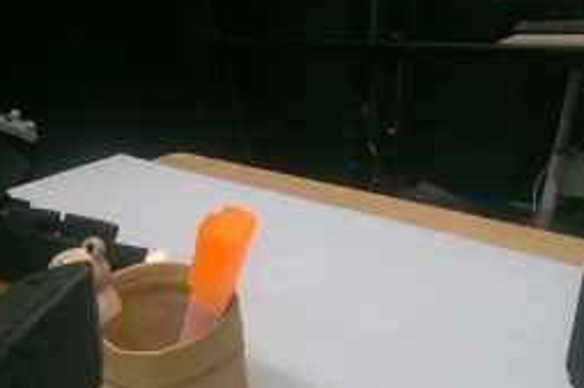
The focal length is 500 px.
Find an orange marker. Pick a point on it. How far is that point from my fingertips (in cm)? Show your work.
Where the fingertips would meet: pixel (318, 277), depth ~ 11.2 cm
Orange marker: pixel (214, 272), depth ~ 19.7 cm
Forward = object depth - fingertip depth = 19.7 - 11.2 = 8.5 cm
Right of the fingertips ~ -3.4 cm
Down from the fingertips ~ 0.3 cm
Total distance = sqrt(forward**2 + right**2 + down**2) = sqrt(8.5**2 + (-3.4)**2 + 0.3**2) = 9.2 cm
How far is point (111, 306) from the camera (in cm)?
22.0
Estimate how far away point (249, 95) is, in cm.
152.8
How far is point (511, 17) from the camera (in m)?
1.727
